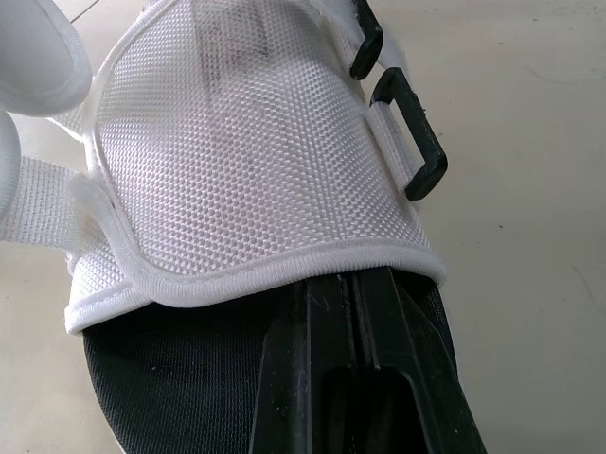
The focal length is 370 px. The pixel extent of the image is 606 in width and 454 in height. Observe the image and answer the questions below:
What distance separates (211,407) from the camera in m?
0.090

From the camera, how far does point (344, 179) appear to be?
0.084m

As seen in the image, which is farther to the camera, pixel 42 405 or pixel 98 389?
pixel 42 405

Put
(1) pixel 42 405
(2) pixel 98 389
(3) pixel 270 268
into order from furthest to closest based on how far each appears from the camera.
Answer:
1. (1) pixel 42 405
2. (2) pixel 98 389
3. (3) pixel 270 268

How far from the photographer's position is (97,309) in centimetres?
9.1

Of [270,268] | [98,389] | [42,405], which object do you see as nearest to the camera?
[270,268]

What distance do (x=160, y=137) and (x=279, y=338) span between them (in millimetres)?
66

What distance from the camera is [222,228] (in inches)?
3.15

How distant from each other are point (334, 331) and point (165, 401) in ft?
0.188

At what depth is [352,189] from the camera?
8.2cm

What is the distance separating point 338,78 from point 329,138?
2.3 cm

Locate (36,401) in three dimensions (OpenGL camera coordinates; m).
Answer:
(-0.104, -0.067, -0.143)

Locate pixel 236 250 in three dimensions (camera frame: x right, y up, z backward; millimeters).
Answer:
(-14, -4, -76)

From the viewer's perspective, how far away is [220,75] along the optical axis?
3.79 inches

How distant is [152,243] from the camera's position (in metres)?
0.088

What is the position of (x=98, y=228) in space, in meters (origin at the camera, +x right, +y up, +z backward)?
(-0.056, 0.000, -0.100)

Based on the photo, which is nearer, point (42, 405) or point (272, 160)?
point (272, 160)

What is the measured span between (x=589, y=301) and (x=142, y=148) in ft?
0.457

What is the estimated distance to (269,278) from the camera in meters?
0.070

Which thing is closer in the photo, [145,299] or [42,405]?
[145,299]

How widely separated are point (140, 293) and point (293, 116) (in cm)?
5.5

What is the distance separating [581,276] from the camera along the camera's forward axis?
4.62 inches
